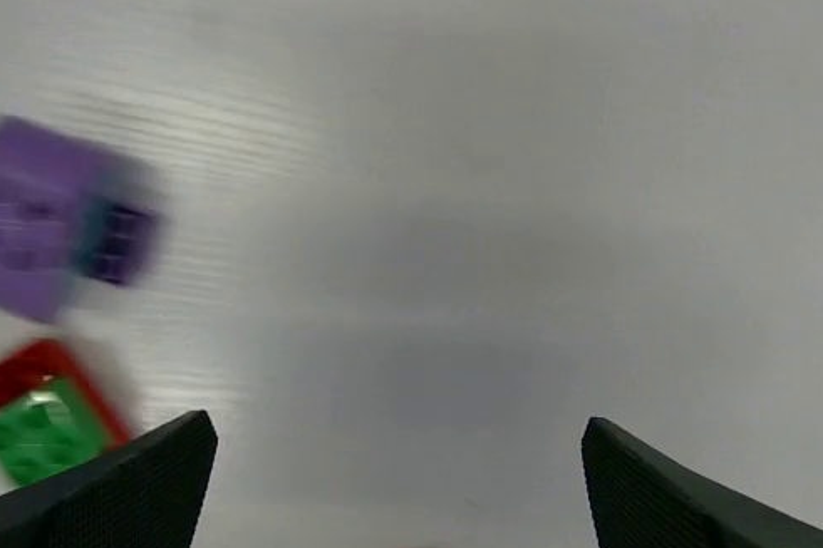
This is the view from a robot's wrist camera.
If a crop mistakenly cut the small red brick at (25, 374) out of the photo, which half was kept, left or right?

Right

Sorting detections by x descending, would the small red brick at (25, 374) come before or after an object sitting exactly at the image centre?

After

